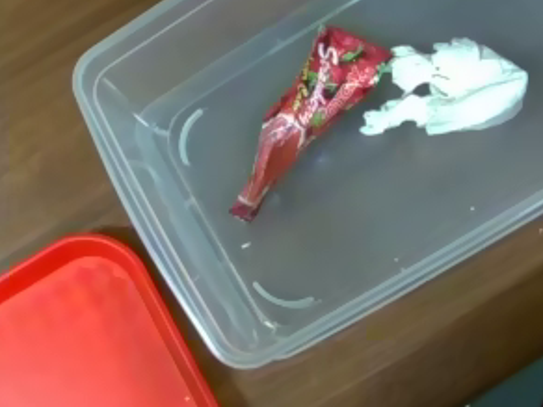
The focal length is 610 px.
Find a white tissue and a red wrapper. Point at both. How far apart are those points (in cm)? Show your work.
White tissue: pixel (452, 86), depth ≈ 35.2 cm
Red wrapper: pixel (304, 116), depth ≈ 37.3 cm
Offset in the image plane ≈ 8.6 cm
Depth offset = 37.3 − 35.2 = 2.1 cm
Straight-line distance = √(offset in the image plane² + depth offset²) = √(8.6² + 2.1²) = 8.9 cm
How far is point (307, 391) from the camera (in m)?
0.365
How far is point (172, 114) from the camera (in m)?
0.405
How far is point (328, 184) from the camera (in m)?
0.381
